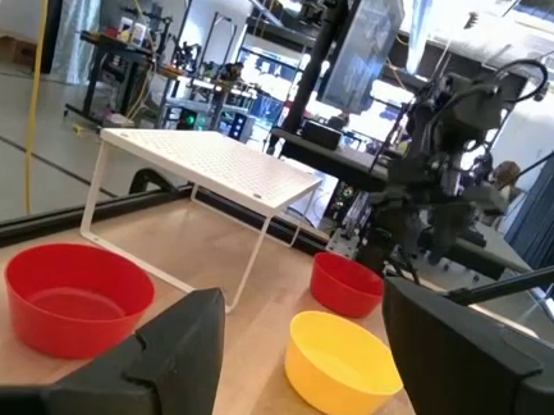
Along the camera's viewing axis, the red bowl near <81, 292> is 39.4 cm out.
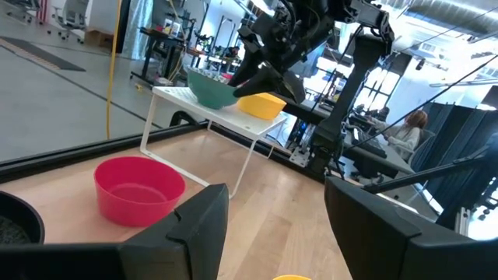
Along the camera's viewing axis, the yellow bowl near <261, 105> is 53.3 cm out.
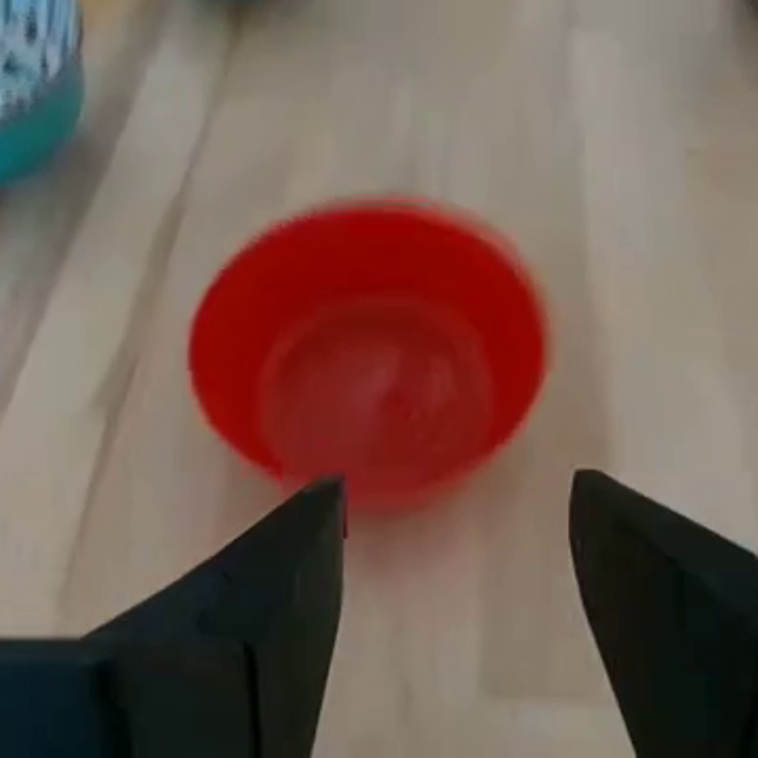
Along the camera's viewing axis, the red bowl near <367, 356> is 26.4 cm out.
